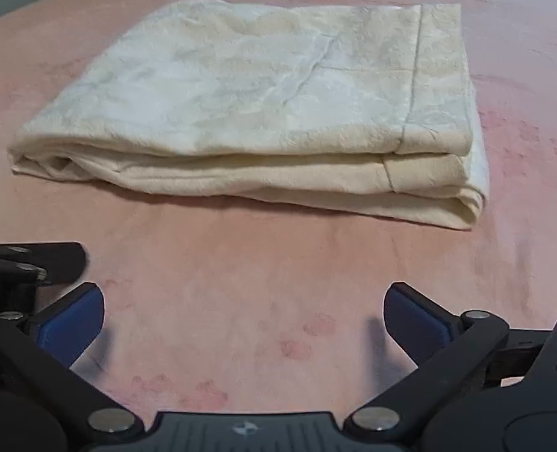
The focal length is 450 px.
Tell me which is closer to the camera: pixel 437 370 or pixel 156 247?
pixel 437 370

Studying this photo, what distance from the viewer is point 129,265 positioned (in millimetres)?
209

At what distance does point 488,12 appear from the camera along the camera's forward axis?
16.91 inches

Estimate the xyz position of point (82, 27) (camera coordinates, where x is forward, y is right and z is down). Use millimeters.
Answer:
(481, -239, -240)

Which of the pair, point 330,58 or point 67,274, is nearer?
point 67,274

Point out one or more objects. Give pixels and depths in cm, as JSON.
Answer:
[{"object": "pants", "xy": [280, 105], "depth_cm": 24.9}]

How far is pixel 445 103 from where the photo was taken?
0.23 meters

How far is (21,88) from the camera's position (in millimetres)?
374

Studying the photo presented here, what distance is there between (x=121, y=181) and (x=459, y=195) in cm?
17.4

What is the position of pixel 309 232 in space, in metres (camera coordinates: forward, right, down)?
(0.218, 0.015, 0.003)

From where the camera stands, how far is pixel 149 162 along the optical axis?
0.759 ft

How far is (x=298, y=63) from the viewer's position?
0.966ft

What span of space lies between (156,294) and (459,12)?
10.99 inches

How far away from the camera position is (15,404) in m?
0.06

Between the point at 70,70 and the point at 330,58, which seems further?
the point at 70,70

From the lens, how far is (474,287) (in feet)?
0.60

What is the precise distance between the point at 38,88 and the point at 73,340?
13.63 inches
